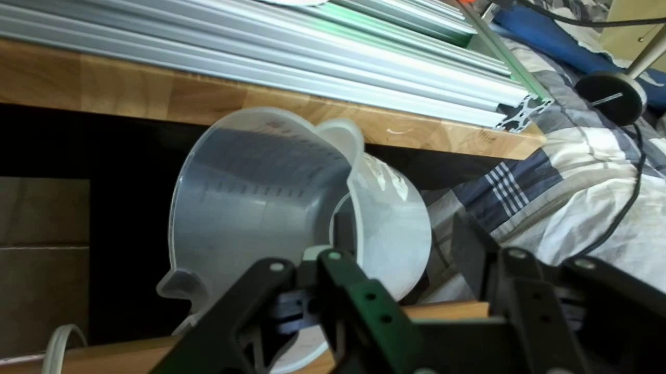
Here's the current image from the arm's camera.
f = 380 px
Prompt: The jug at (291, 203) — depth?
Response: about 9.3 in

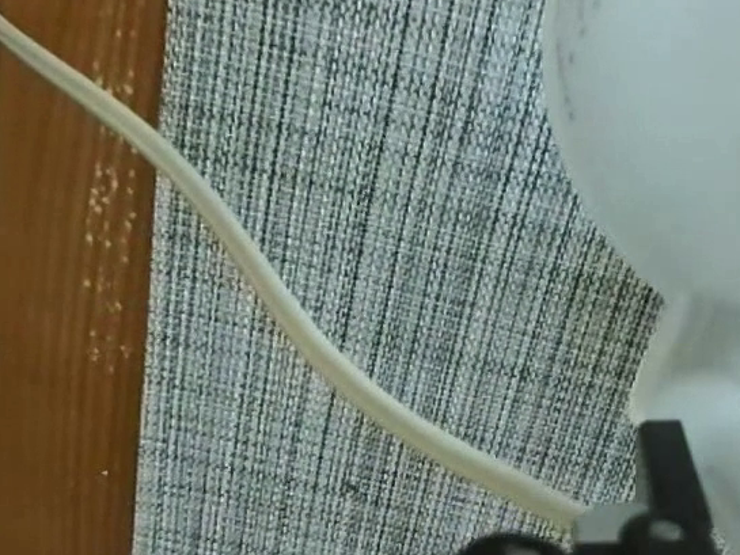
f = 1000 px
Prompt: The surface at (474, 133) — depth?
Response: about 11.8 in

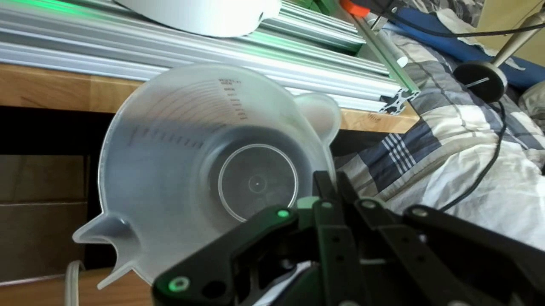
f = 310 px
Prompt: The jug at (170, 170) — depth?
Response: about 8.2 in

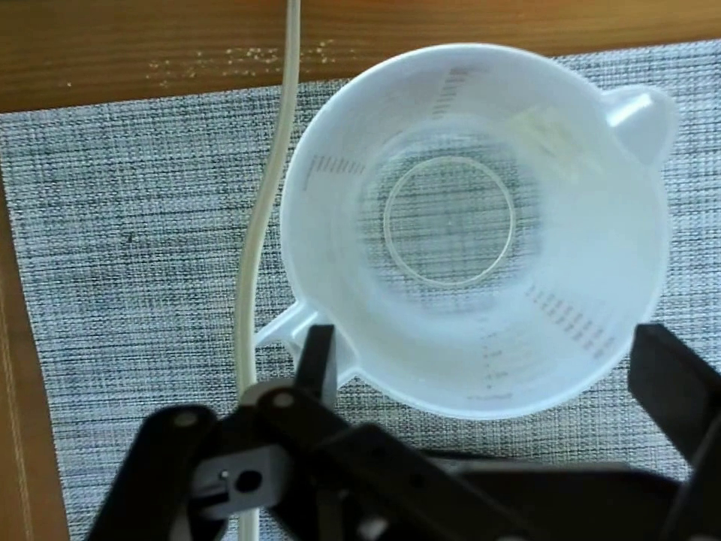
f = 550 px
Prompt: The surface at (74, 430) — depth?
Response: about 13.6 in

